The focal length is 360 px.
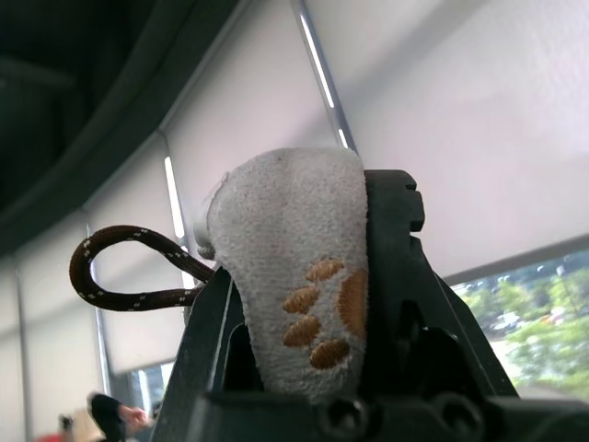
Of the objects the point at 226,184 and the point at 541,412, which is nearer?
the point at 541,412

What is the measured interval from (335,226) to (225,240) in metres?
0.021

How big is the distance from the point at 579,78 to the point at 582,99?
0.051 metres

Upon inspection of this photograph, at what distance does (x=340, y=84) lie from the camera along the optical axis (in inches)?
51.75

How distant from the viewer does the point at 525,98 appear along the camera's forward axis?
0.916 m

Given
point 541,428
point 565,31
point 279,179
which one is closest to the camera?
point 541,428

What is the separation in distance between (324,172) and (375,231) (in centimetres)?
1.6

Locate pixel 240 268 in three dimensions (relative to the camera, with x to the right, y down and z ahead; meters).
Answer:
(-0.009, 0.008, 0.063)

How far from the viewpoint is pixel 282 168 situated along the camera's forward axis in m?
0.076

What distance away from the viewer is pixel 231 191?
0.073m

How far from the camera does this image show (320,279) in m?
0.060

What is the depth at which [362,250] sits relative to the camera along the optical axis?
0.065 m

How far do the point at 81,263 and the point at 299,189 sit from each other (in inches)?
2.27

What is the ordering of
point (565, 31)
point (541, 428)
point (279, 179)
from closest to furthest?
point (541, 428) → point (279, 179) → point (565, 31)

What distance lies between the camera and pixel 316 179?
7.3 cm

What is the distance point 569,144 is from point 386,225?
3.433 ft

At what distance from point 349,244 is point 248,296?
2.0 centimetres

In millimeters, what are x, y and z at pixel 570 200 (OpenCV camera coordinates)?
(689, -49, 878)

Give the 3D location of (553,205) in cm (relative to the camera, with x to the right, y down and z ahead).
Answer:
(66.3, -3.6, 89.9)

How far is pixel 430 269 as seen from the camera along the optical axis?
0.215 ft

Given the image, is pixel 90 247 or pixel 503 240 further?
pixel 503 240

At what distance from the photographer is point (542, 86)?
34.99 inches

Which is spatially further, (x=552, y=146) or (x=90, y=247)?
(x=552, y=146)
